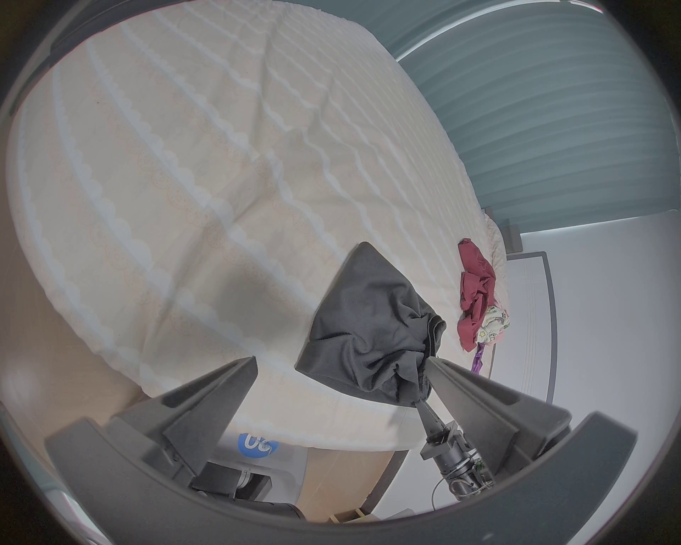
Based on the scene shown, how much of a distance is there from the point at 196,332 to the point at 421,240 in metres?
0.420

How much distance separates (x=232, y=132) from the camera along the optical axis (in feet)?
0.512

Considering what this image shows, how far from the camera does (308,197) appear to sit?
0.214m

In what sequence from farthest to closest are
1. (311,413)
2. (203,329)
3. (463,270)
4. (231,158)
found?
(463,270) → (311,413) → (231,158) → (203,329)

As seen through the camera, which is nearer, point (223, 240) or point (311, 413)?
point (223, 240)

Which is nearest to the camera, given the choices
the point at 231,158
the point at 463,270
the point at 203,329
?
the point at 203,329

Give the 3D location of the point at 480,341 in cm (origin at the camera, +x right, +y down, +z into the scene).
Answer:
(50.7, 24.9, 54.3)

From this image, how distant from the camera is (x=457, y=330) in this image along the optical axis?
19.91 inches

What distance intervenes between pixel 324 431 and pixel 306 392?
0.246 feet

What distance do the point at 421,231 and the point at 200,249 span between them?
413 mm

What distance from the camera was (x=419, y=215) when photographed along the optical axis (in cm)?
39.8

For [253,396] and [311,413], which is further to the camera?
[311,413]

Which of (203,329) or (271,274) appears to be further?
(271,274)

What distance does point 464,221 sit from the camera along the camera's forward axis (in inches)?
27.35

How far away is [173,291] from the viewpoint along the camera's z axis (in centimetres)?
12.0

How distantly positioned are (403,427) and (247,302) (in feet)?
1.289

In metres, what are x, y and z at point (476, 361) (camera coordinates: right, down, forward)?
(0.616, 0.401, 0.660)

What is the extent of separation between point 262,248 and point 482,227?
1.277 m

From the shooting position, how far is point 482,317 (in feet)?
1.781

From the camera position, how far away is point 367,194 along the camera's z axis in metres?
0.289

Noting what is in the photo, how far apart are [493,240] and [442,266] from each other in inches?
39.71

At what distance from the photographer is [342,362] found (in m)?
0.198

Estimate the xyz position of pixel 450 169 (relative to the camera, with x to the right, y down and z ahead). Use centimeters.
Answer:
(51.0, -47.7, 69.9)
